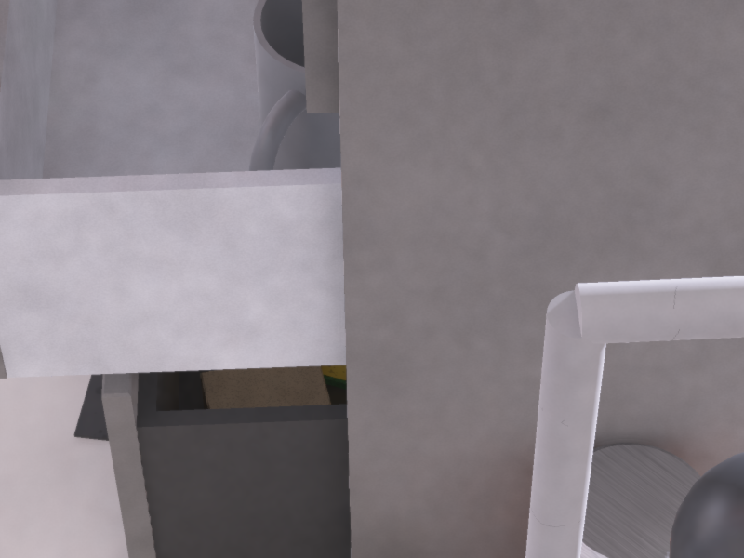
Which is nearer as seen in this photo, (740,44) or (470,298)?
(740,44)

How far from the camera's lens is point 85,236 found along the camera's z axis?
2.581 ft

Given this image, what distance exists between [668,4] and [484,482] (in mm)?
270

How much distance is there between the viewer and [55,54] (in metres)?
0.969

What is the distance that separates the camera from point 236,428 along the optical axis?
88.0cm

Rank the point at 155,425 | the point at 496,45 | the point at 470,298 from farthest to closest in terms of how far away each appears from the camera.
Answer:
the point at 155,425 → the point at 470,298 → the point at 496,45

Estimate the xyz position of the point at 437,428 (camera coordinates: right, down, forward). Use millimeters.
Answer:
(27, 61, 858)

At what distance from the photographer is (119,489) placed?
2.973 ft

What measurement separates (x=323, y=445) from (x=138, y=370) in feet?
0.301

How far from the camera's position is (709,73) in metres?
0.714

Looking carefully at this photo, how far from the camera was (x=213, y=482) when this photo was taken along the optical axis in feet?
2.980

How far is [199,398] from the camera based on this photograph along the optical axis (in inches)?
40.04

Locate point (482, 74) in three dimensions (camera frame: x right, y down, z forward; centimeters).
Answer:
(3.7, -6.9, 71.0)

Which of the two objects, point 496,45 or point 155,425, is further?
point 155,425

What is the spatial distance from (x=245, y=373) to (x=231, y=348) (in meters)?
0.152

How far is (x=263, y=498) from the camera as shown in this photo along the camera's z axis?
919 millimetres

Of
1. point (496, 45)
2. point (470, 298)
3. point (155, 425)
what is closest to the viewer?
point (496, 45)

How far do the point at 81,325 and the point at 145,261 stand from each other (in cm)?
4.6

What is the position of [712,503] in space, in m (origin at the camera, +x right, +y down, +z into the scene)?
(0.105, 0.069, 0.649)

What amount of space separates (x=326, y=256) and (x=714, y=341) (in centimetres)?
15.7

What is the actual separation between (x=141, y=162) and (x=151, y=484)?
0.464ft

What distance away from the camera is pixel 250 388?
98.5 centimetres
